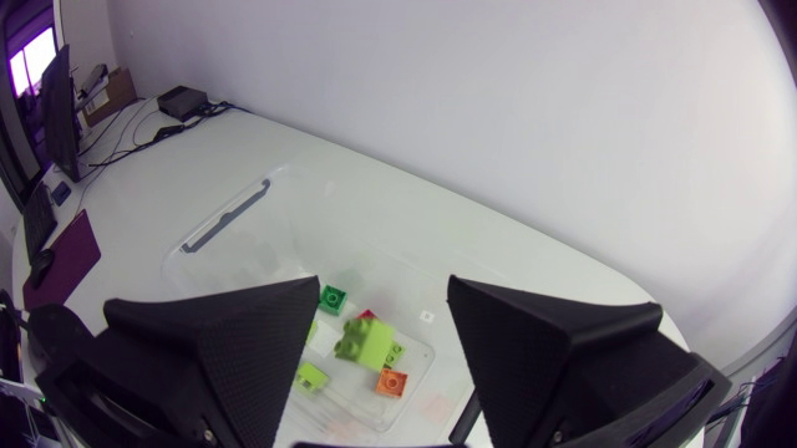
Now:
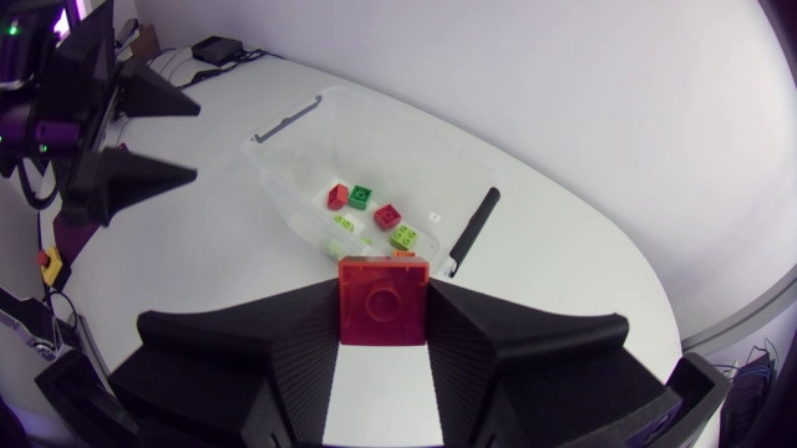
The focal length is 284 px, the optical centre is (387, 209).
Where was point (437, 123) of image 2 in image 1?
[423, 186]
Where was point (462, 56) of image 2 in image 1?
[449, 104]
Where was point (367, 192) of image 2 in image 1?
[341, 294]
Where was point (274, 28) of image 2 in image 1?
[237, 77]
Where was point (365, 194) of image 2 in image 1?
[338, 297]
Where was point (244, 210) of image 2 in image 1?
hidden
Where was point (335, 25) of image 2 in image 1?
[300, 73]
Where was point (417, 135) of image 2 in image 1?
[397, 233]
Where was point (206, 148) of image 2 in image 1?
[160, 226]
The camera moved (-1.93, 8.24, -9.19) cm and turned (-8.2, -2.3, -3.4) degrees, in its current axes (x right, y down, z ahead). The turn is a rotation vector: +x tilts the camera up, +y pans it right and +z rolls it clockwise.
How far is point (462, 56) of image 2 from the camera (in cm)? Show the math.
Same point in image 1: (449, 104)
Lens distortion: too large to triangulate
Depth by eye ≈ 52.0 cm
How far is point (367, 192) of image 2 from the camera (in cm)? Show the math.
Same point in image 1: (341, 294)
Lens distortion: small
With the camera's turn undone = (341, 294) rotated by (8.2, 2.3, 3.4) degrees = (350, 249)
Disparity in y = 249 − 192 = 57 px
Pixels from centre = 249 − 209 = 40 px
Depth = (focal length × move down − pixels from centre × move ahead) / disparity = (284 × 8.24 − 40 × (-9.19)) / 57 = (2340.16 − (-367.6)) / 57 = 2707.76 / 57 = 47.5 cm
